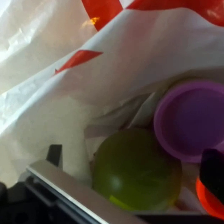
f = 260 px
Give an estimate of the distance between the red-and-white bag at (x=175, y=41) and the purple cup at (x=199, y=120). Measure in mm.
48
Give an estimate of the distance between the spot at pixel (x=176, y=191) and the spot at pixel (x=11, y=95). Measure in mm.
119
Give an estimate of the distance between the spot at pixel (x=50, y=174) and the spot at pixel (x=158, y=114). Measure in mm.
79
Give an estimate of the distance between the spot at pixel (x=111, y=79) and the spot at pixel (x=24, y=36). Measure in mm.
67
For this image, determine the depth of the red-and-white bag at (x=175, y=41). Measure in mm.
155
